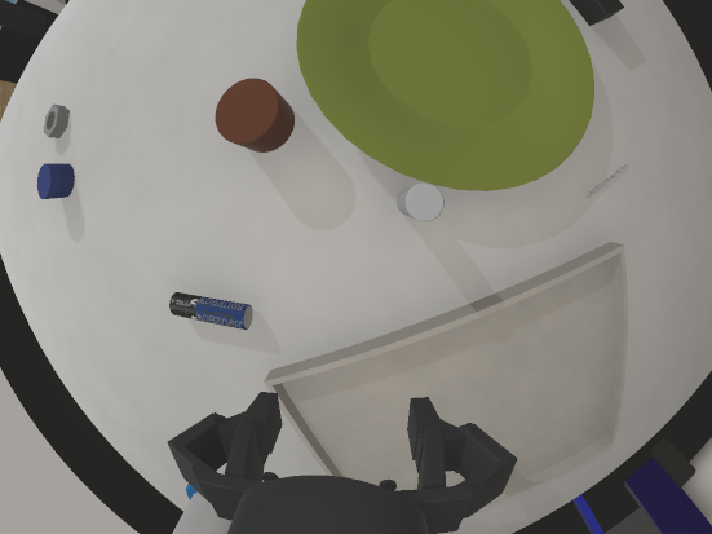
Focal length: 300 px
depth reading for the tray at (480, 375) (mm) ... 208
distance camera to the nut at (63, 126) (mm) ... 180
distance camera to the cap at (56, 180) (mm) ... 173
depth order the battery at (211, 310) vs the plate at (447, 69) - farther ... battery
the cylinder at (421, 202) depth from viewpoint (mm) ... 132
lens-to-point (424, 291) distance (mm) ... 200
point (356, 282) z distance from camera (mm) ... 201
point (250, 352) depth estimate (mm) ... 219
